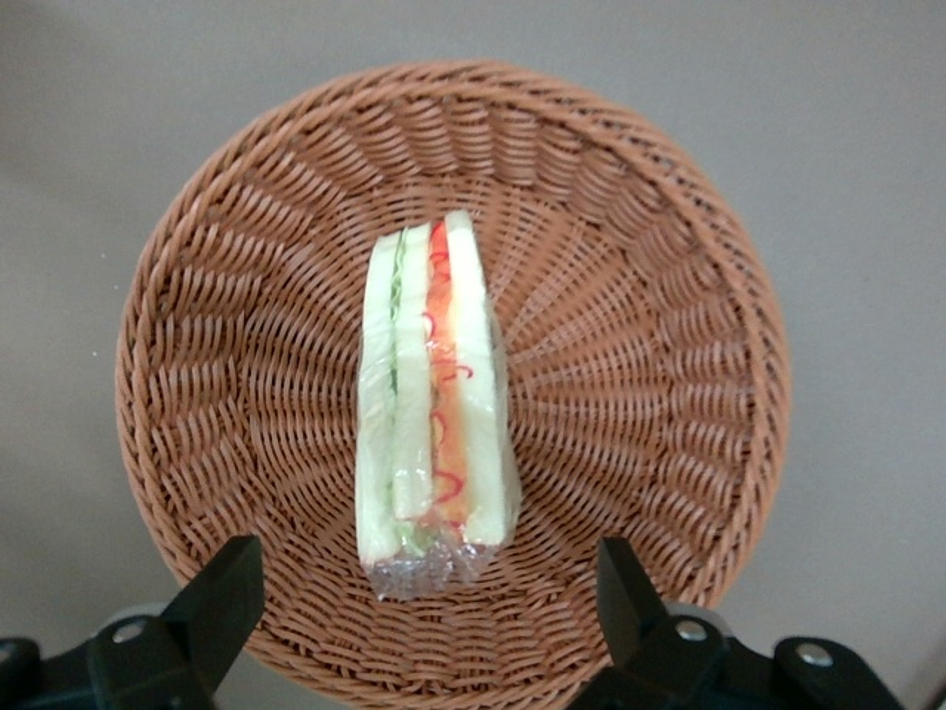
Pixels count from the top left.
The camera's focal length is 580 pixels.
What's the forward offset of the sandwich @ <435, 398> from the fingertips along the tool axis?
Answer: around 3.6 centimetres
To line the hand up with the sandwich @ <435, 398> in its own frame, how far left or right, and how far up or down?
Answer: left by 0.2 centimetres, then up by 3.5 centimetres
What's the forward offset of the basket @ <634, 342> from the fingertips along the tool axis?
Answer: around 12.1 centimetres
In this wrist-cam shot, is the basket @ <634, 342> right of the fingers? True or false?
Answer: true
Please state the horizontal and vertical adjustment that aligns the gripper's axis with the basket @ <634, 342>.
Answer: right by 8.9 centimetres, then up by 4.3 centimetres
